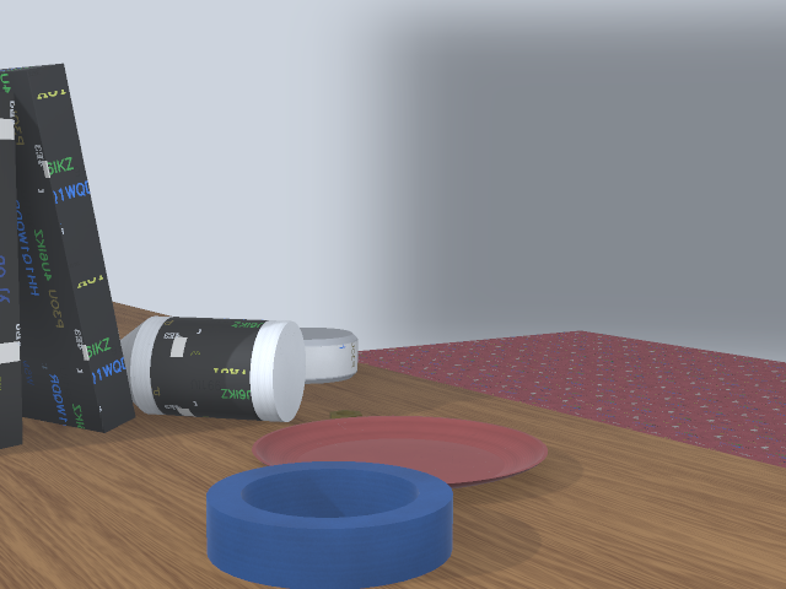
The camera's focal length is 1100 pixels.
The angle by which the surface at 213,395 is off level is 67°.
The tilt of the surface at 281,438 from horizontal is 27°.
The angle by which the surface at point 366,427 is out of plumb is 68°.
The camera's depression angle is 5°.
